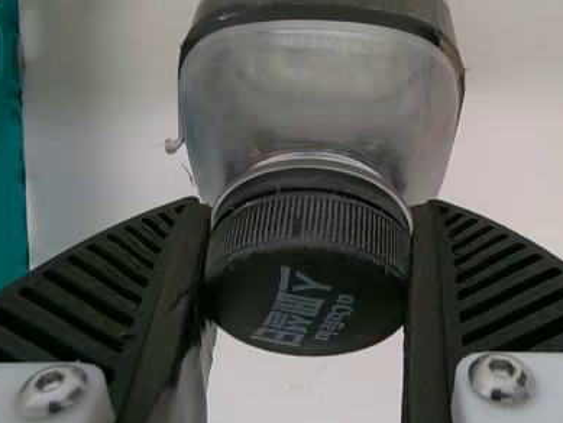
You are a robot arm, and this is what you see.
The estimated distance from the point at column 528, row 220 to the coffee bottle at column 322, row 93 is 15.0 cm.
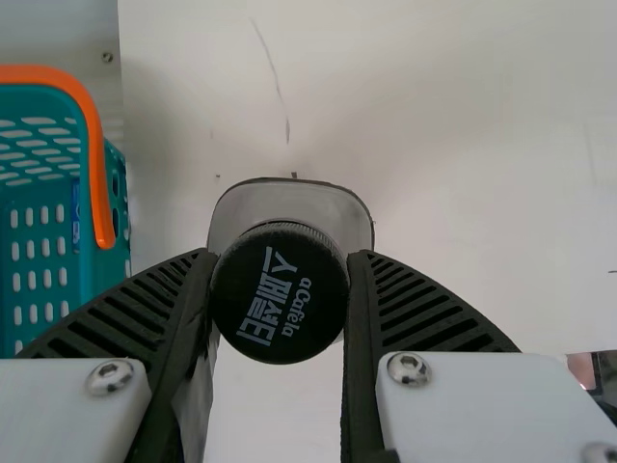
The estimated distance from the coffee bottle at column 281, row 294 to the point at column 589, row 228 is 28.4 cm.
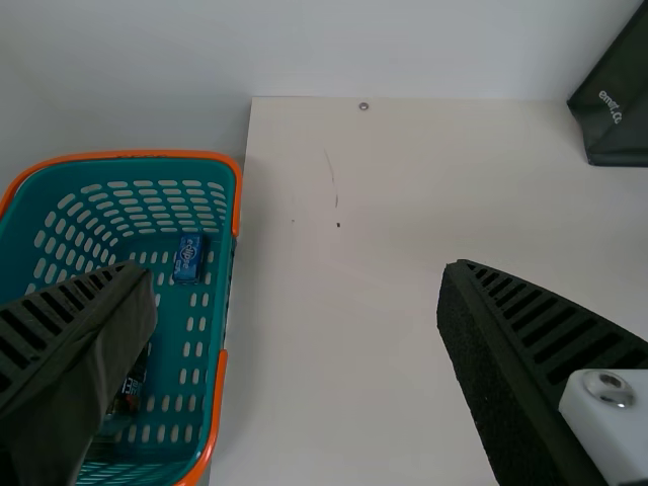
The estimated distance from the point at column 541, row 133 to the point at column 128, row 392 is 66.7 cm.
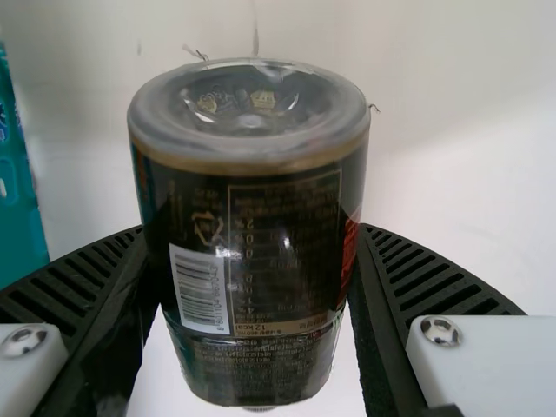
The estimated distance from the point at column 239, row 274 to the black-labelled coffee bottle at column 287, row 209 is 2.0 cm.
